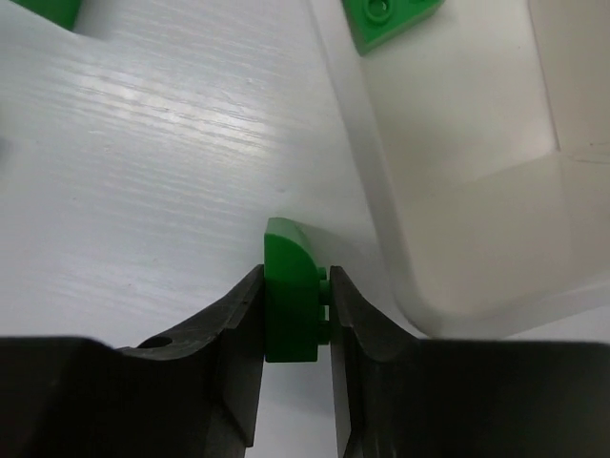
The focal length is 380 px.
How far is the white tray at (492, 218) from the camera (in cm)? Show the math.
True size: about 8.2 cm
Edges: (362, 181), (552, 124)
Apparent size = sqrt((552 - 362)^2 + (181 - 124)^2) = 198 px
Distance from the camera = focal length * true size / apparent size = 380 * 8.2 / 198 = 15.7 cm
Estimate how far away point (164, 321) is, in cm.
16.9
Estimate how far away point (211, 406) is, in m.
0.064
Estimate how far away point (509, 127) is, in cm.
15.4
